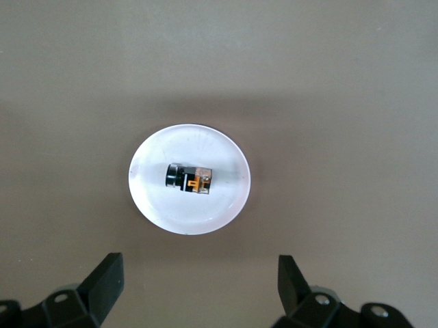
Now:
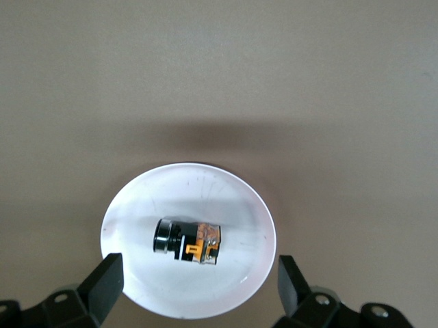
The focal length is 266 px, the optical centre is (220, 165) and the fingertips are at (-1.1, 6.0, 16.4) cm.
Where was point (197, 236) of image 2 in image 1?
[195, 174]
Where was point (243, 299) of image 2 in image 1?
[228, 221]
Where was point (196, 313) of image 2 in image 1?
[196, 230]
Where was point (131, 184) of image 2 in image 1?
[148, 140]
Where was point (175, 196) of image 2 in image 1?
[179, 148]
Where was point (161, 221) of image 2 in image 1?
[170, 165]
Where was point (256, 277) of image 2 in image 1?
[237, 205]
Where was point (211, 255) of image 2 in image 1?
[205, 187]
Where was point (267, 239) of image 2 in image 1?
[245, 178]
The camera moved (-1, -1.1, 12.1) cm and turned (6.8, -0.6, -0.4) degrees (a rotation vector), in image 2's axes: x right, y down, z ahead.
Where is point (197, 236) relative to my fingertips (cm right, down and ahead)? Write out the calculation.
Same point in image 1: (195, 174)
Lens distortion: small
Corrected for the turn = (195, 174) rotated by (-6.8, 0.6, 0.4) degrees = (197, 206)
Disparity in y = 206 - 236 = -30 px
Pixels from centre = 206 - 165 = 41 px
Depth = (focal length · move down - pixels from centre · move ahead) / disparity = (266 · (-1.1) - 41 · 12.1) / (-30) = (-292.6 - 496.1) / (-30) = -788.7 / (-30) = 26.3 cm
Right of the camera = (x - centre x) · depth / focal length = (197 - 220) · 26.3 / 266 = -2.3 cm
Down from the camera = (y - centre y) · depth / focal length = (236 - 165) · 26.3 / 266 = 7.0 cm
Offset = (right, down, depth) - fingertips = (-2.3, 7.0, 26.3) - (-1.1, 6.0, 16.4) = (-1.2, 1.0, 9.9) cm
Is that point where the fingertips would close? no
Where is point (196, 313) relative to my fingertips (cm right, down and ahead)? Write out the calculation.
Same point in image 1: (196, 230)
Lens distortion: small
Corrected for the turn = (196, 230) rotated by (-6.8, 0.6, 0.4) degrees = (197, 264)
Disparity in y = 264 - 313 = -49 px
Pixels from centre = 264 - 165 = 99 px
Depth = (focal length · move down - pixels from centre · move ahead) / disparity = (266 · (-1.1) - 99 · 12.1) / (-49) = (-292.6 - 1197.9) / (-49) = -1490.5 / (-49) = 30.4 cm
Right of the camera ≈ -2.8 cm
Down from the camera ≈ 17.1 cm
Offset = (right, down, depth) - fingertips = (-2.8, 17.1, 30.4) - (-1.1, 6.0, 16.4) = (-1.7, 11.1, 14.0) cm
Is that point where the fingertips would close? no
